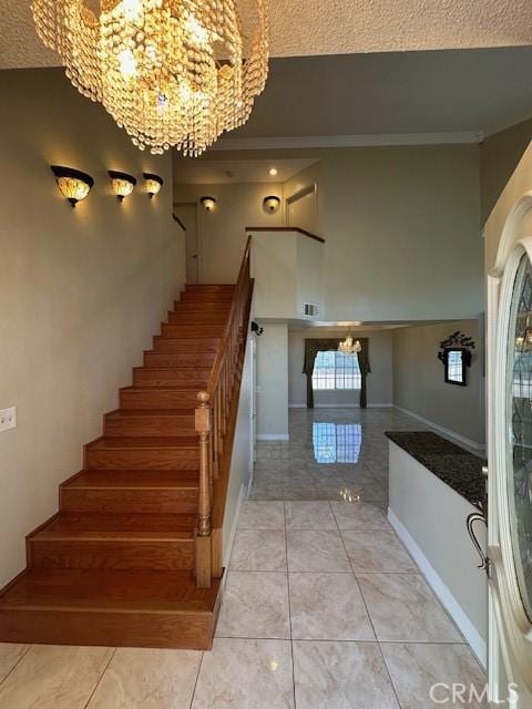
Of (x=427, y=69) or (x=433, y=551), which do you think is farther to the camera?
(x=427, y=69)

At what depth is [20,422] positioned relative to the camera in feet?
7.18

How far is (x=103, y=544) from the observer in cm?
224

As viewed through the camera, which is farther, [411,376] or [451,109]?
[411,376]

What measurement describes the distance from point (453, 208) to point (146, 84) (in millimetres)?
6078

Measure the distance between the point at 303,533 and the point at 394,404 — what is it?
8.89 m

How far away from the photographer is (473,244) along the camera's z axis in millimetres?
5973

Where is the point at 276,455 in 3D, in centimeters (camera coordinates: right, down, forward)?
(18, 169, 571)

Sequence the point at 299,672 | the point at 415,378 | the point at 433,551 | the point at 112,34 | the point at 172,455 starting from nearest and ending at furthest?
1. the point at 112,34
2. the point at 299,672
3. the point at 433,551
4. the point at 172,455
5. the point at 415,378

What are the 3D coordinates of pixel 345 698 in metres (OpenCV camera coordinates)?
(0.36, 1.58, 1.58)

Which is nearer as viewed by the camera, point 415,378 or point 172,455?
point 172,455

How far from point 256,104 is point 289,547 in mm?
5811

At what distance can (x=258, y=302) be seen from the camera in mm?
5633

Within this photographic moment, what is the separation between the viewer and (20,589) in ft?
6.61

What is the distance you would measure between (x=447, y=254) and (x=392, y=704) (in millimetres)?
6116

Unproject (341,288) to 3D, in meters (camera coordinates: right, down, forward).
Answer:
(1.34, -1.17, 6.09)

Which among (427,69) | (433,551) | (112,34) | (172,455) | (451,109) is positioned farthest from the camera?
(451,109)

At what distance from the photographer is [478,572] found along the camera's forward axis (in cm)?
183

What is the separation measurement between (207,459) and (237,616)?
0.93 meters

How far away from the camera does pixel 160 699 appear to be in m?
1.57

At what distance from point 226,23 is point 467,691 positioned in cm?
306

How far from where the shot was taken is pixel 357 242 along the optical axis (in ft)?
19.8

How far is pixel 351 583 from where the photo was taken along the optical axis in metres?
2.34
